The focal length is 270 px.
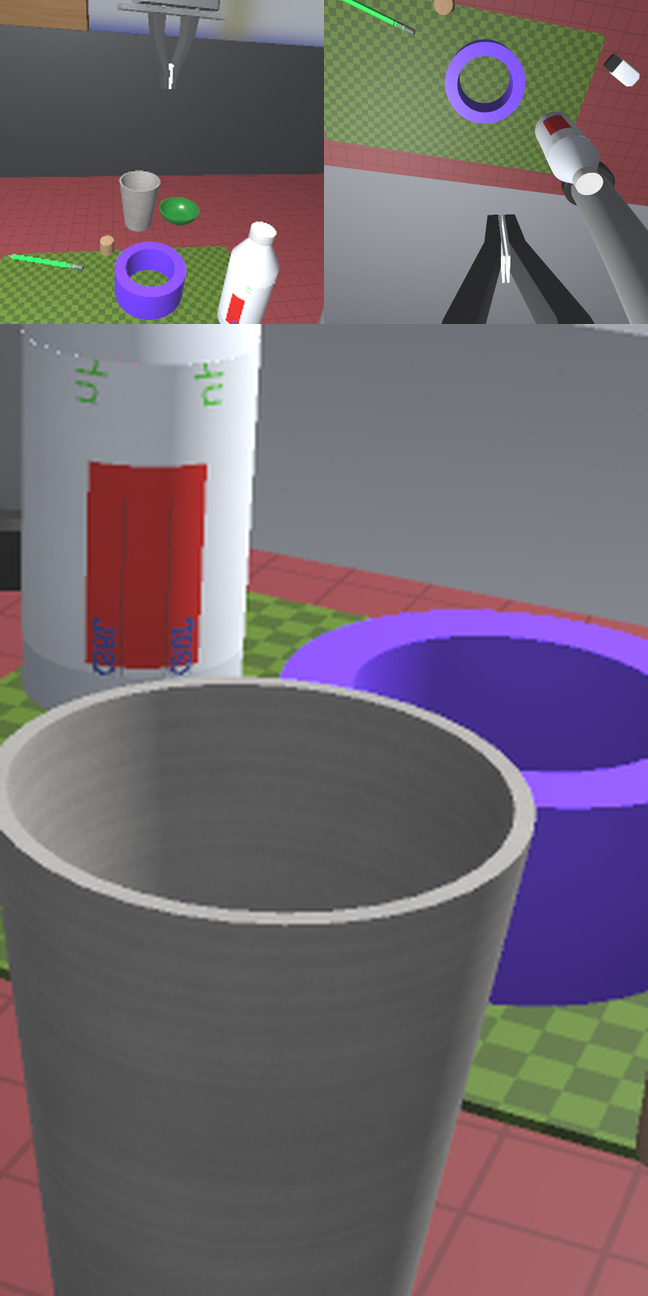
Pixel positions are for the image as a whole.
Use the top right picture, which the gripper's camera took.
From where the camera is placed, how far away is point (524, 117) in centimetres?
43.9

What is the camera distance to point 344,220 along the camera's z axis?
67.47 inches

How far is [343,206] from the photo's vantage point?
5.454 feet

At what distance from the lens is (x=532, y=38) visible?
384mm

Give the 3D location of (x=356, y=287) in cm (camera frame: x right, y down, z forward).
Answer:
(-98.8, 95.2, 202.2)

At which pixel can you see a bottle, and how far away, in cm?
(569,152), 32.8 cm

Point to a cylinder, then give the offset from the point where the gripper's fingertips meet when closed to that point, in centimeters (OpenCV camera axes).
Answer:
[444, 6], offset (-6.0, -22.8, 21.1)

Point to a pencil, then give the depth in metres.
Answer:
(381, 15), 0.359 metres

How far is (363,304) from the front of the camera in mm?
2123

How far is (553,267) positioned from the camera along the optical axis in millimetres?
1955

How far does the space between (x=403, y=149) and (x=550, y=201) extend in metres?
1.35

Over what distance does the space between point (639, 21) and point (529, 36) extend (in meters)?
0.15

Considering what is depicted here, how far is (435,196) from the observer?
1639mm

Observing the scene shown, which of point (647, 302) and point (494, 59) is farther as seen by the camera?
point (494, 59)

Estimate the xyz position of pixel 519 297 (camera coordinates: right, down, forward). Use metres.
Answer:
(0.262, 1.060, 2.109)

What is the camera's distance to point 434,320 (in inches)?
87.97

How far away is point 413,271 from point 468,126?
5.902 ft

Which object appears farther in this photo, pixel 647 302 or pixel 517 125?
pixel 517 125

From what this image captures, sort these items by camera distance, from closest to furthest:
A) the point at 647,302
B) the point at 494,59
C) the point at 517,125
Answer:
1. the point at 647,302
2. the point at 494,59
3. the point at 517,125

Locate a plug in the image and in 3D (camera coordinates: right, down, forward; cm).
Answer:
[621,70], at (20.0, -13.5, 39.9)

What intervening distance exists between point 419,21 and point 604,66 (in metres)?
0.27
